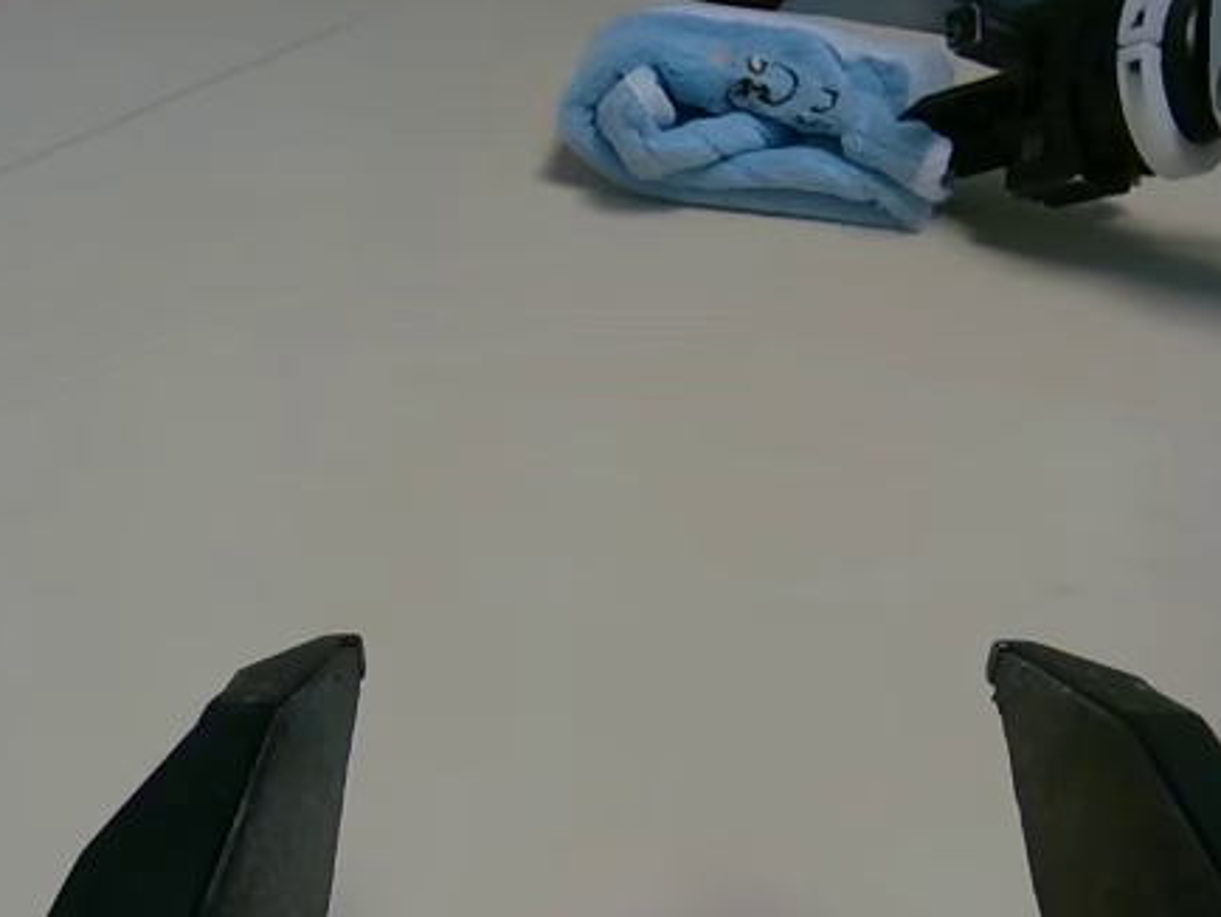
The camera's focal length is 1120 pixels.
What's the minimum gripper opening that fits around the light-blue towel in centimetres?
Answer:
Around 7.6 cm, I'd say.
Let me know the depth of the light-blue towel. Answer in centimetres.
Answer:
Roughly 43.1 cm.
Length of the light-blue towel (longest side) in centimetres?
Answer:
I'd say 14.1 cm.
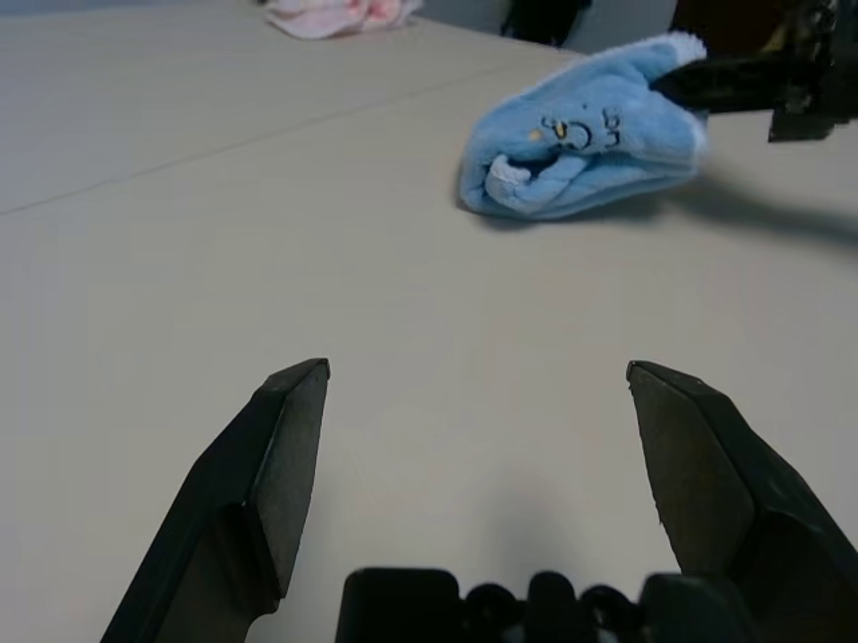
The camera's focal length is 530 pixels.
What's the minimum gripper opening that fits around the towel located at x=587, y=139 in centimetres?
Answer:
Around 8.8 cm, I'd say.
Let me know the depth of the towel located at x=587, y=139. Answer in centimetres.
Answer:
Roughly 30.7 cm.
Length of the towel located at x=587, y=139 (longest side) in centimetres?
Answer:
I'd say 13.0 cm.
